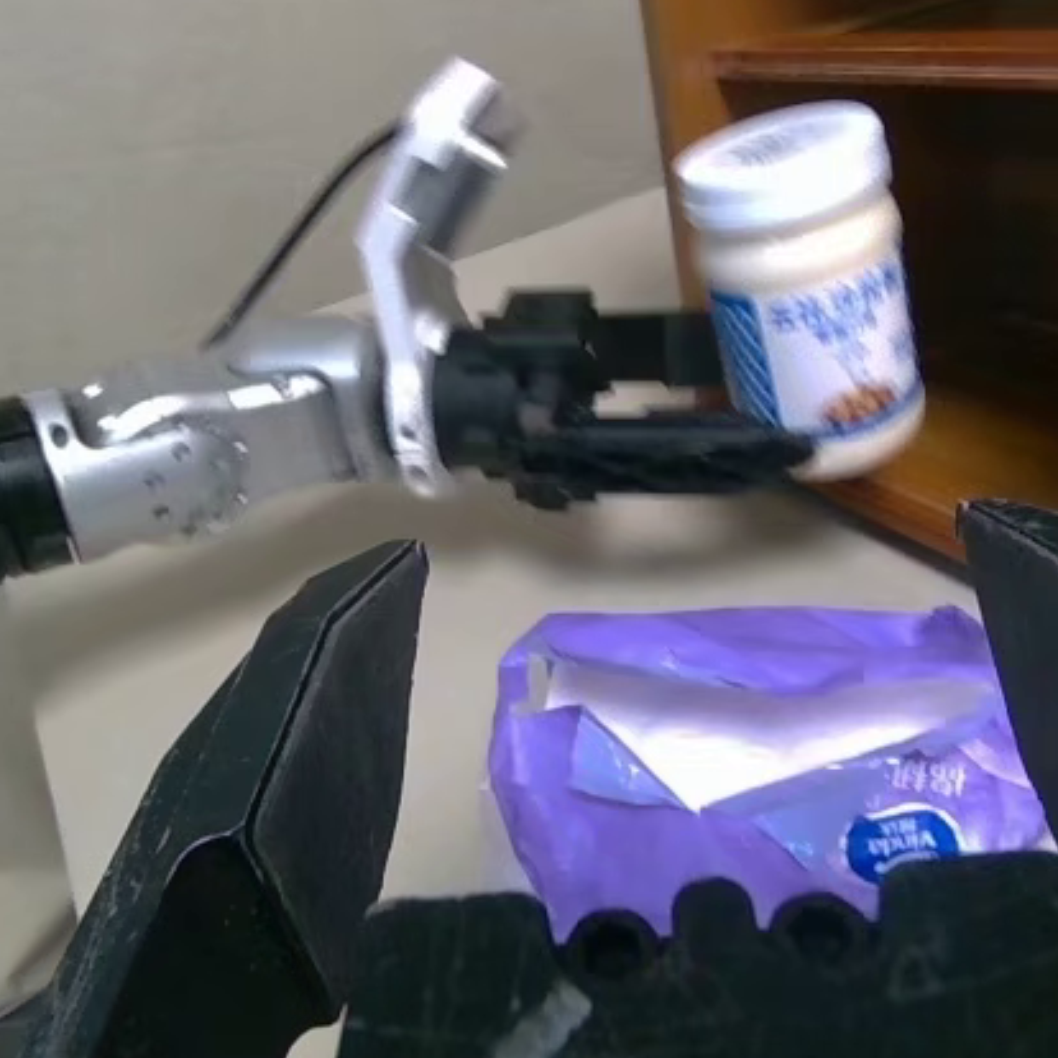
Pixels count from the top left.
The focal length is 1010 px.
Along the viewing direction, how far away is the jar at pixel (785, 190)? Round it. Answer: ~11 in
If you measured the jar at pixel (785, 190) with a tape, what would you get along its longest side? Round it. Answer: ~4 in
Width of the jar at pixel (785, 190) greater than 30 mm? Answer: Yes
